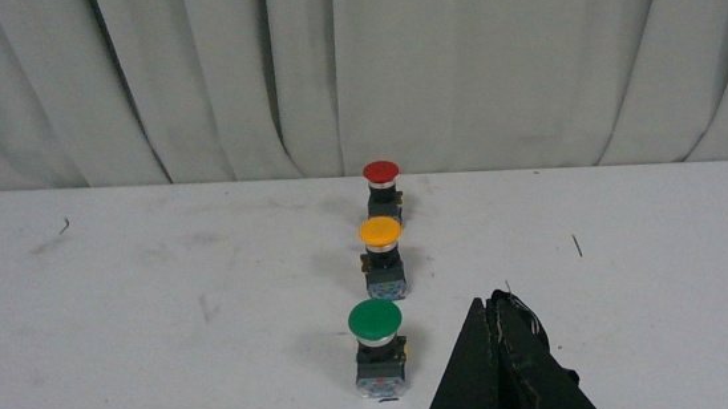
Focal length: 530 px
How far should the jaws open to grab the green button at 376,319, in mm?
Around 37mm

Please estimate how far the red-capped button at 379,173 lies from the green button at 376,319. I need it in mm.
Around 211mm

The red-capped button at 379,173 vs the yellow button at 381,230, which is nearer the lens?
The yellow button

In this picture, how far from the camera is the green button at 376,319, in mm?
Around 379mm

